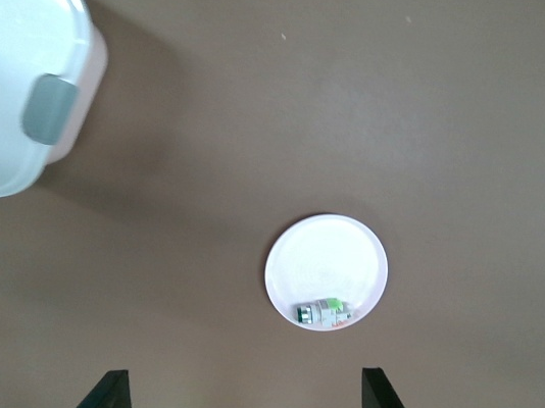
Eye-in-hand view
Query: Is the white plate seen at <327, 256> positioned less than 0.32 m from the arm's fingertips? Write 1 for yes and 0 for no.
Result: 0
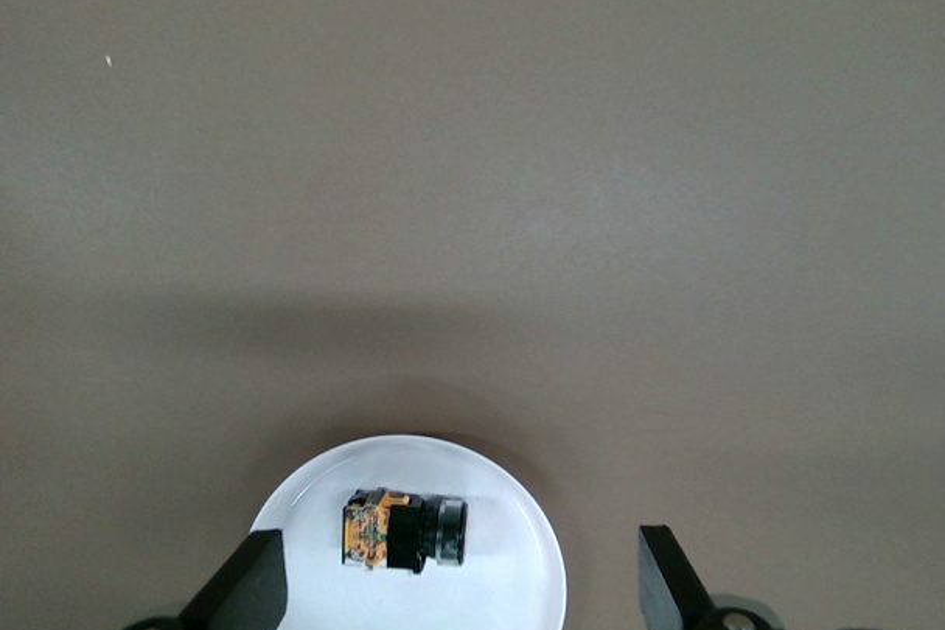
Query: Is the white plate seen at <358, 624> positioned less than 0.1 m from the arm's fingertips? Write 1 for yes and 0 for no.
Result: 0
